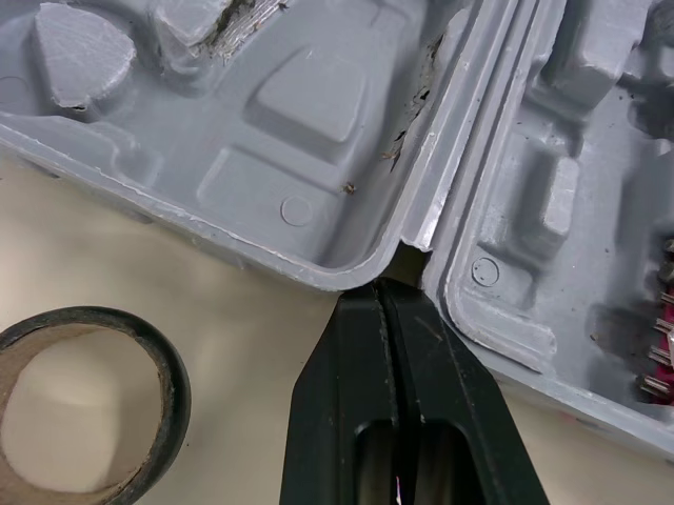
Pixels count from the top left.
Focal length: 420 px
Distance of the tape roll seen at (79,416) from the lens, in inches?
It's about 3.5 in away.
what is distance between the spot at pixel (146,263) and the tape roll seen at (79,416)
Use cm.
About 3.6 cm apart.
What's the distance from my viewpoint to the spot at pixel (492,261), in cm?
The depth is 11.1 cm.
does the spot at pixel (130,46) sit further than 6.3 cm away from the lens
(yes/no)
yes
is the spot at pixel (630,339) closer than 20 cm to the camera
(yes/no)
yes
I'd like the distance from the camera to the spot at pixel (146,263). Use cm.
Somewhere near 10.1 cm.
